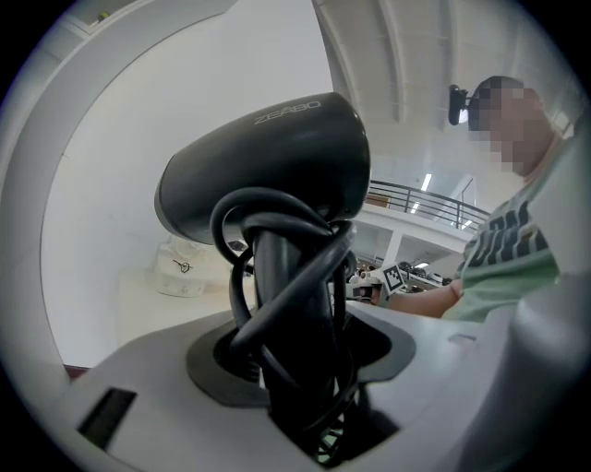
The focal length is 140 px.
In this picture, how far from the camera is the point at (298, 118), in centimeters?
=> Around 7.1 cm.
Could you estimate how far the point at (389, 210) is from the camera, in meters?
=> About 2.864 m from the camera.
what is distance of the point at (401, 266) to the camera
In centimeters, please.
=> Its depth is about 252.7 cm.
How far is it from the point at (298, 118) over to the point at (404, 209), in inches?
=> I'd say 151.3 in.
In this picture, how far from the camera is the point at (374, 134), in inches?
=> About 148.4 in from the camera.
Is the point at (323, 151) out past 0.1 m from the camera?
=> no
